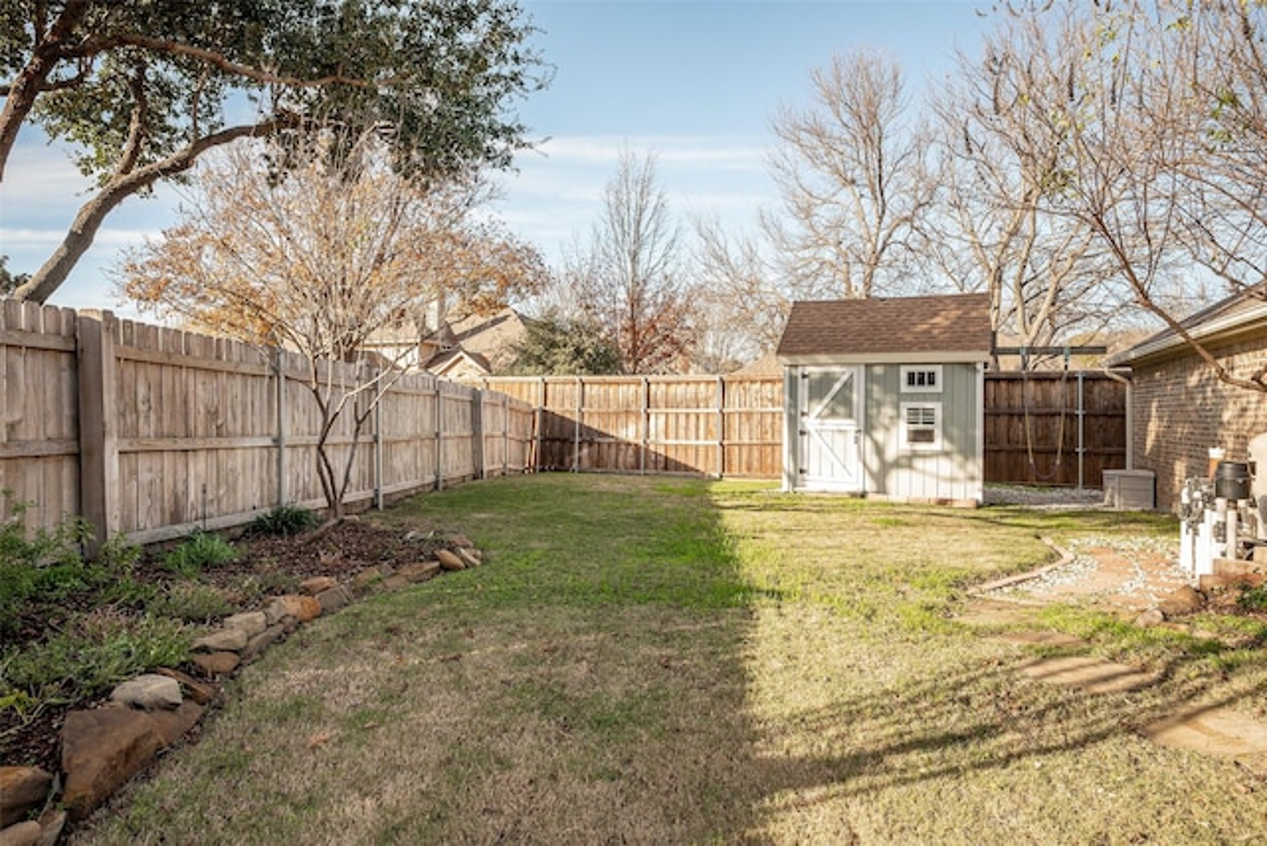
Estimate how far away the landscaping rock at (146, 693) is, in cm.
285.6
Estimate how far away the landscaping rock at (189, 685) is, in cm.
309.3
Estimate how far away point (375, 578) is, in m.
5.172
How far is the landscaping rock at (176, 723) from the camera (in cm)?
280.2
